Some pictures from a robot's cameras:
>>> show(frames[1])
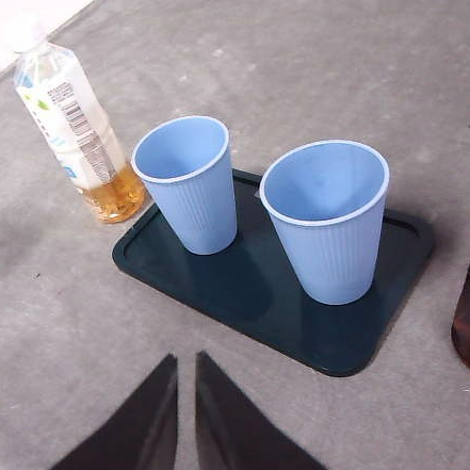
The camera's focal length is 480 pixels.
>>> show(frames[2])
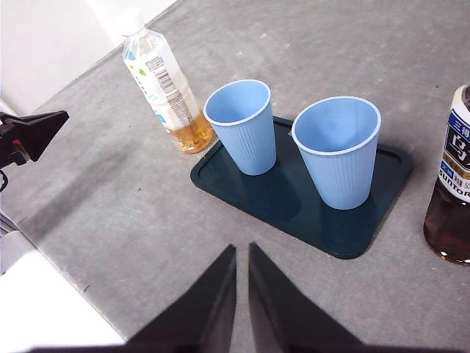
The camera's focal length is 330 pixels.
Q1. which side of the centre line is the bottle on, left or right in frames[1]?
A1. left

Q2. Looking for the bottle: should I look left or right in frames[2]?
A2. left

